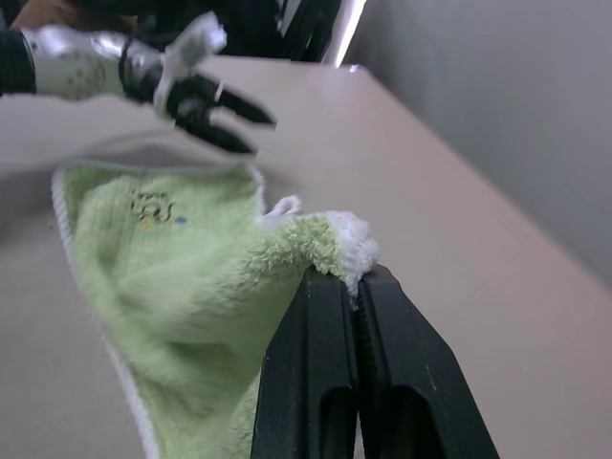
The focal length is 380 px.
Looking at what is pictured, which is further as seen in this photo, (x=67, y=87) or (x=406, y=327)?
(x=67, y=87)

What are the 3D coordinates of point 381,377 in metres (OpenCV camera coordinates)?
(0.013, 0.024, 0.061)

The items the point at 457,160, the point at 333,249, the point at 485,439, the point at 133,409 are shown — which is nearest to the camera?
the point at 485,439

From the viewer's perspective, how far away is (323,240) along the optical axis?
89 mm

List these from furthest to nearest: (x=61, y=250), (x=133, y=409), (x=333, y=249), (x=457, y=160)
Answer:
(x=457, y=160), (x=61, y=250), (x=133, y=409), (x=333, y=249)

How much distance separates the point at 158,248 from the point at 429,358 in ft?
1.100

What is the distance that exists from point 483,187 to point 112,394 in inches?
23.57

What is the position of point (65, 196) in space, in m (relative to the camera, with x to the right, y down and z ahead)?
(-0.240, -0.034, 0.379)

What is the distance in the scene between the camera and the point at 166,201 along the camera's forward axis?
0.409 meters

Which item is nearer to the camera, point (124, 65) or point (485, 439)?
point (485, 439)

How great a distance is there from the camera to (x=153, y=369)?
0.883ft

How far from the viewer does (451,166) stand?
653 mm

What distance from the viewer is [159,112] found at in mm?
381

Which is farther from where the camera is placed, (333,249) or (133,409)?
(133,409)

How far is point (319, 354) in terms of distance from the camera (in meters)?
0.062

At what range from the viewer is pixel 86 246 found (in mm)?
344

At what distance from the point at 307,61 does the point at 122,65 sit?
2.046 feet

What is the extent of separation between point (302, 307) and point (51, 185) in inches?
16.09

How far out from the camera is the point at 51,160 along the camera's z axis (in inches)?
16.04

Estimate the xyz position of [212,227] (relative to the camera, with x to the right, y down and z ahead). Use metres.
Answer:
(-0.093, -0.003, 0.395)

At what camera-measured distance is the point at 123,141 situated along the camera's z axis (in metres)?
0.462

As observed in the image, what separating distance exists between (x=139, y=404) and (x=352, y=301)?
247 millimetres

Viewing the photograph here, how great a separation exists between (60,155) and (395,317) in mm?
461
